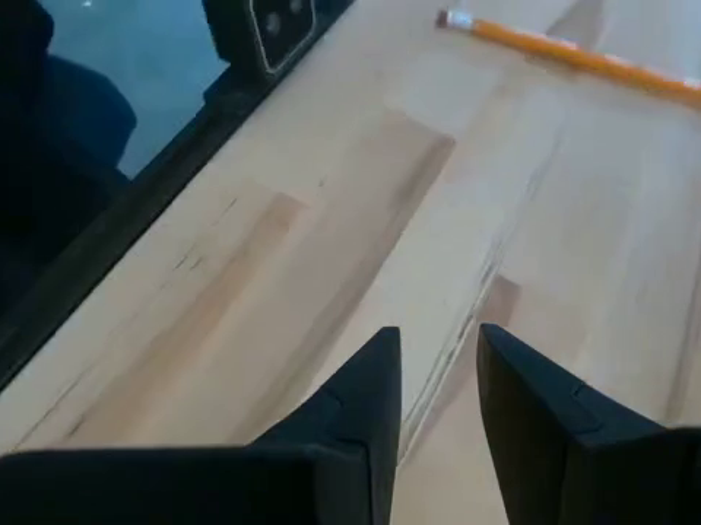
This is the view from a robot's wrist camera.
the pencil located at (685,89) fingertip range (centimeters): 24.3
